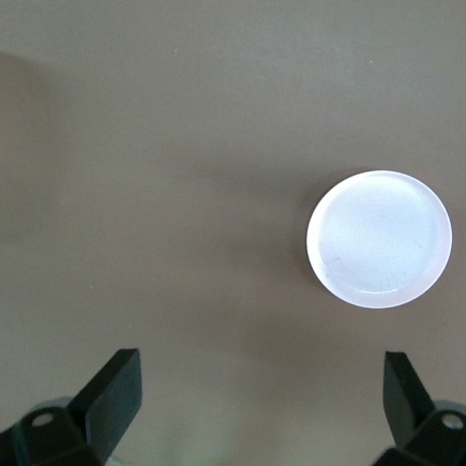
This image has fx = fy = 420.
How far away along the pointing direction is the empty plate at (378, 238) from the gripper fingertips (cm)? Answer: 37.8 cm ahead.
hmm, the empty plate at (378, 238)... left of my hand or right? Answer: Right, no doubt.
